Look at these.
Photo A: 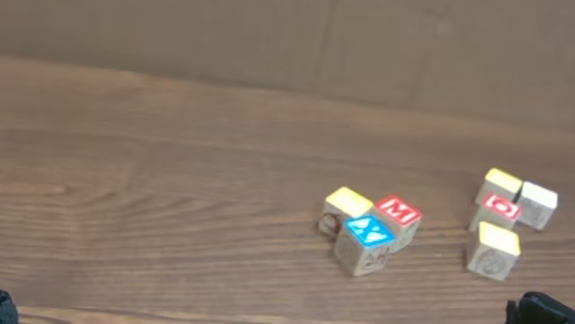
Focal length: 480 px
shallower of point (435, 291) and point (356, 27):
point (435, 291)
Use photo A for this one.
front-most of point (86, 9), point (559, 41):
point (86, 9)
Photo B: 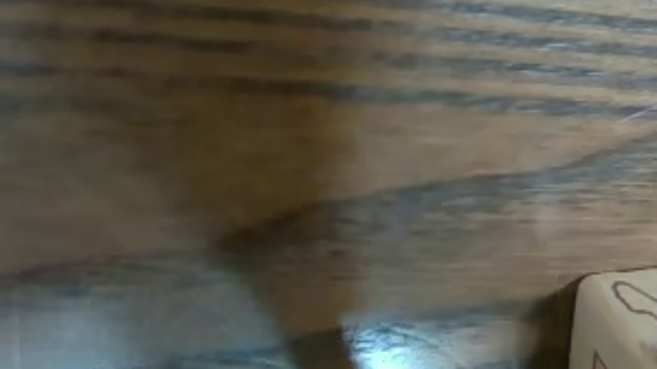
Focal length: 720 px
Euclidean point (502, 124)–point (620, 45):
0.015 metres
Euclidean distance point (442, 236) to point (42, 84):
0.044 metres
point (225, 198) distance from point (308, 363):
0.025 metres
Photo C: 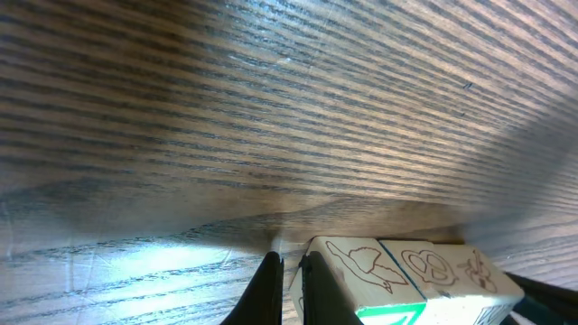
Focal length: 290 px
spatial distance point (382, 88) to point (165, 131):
0.060 metres
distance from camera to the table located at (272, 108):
0.076 metres
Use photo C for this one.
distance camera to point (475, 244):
0.147 metres
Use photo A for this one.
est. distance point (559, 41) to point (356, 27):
0.285 metres
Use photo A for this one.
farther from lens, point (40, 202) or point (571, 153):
point (571, 153)
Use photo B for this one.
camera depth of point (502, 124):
0.076 metres
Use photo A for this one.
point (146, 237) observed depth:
0.347 metres
